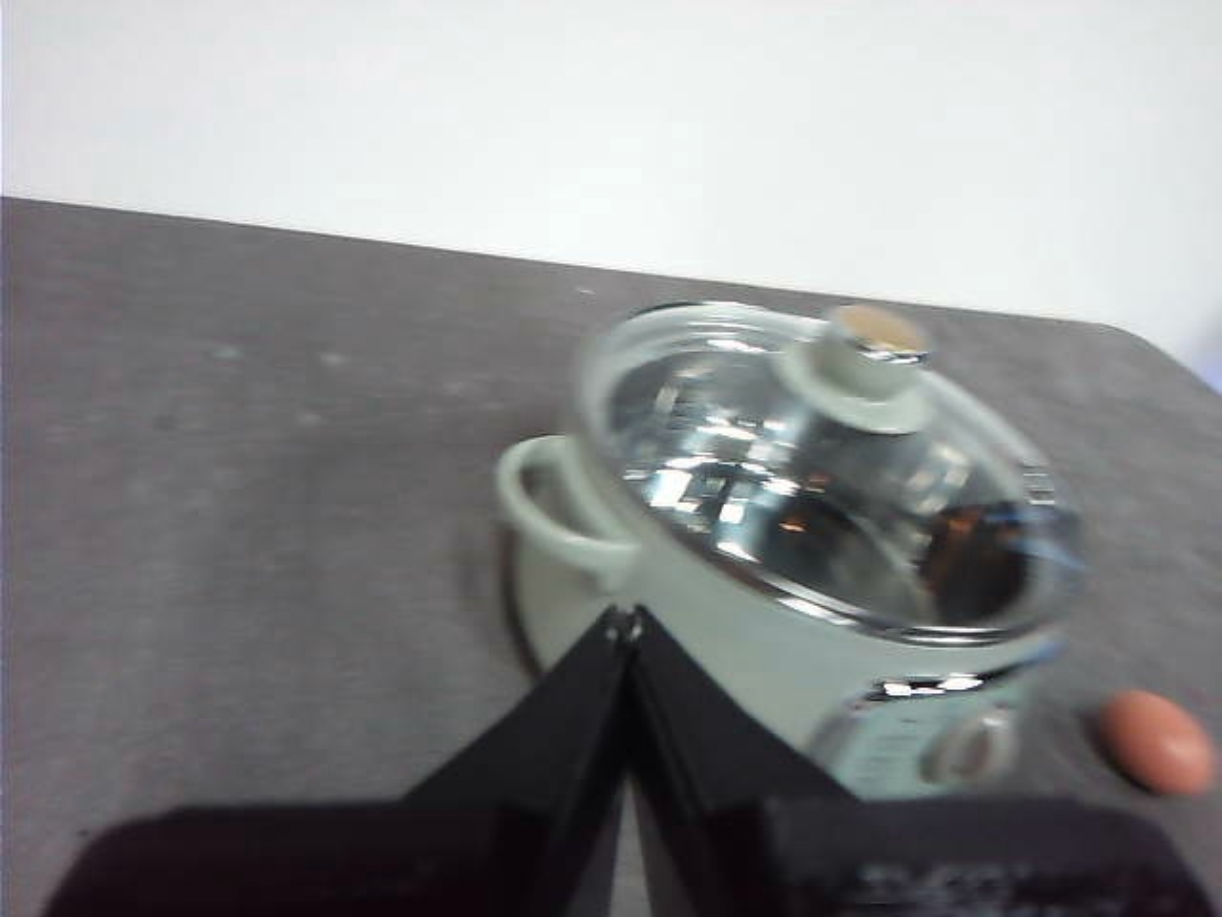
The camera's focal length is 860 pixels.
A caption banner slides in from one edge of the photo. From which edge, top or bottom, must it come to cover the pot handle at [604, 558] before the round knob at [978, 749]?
Top.
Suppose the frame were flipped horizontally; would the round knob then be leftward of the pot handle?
Yes.
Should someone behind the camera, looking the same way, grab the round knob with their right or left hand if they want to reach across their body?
Left.
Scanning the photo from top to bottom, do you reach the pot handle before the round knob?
Yes.
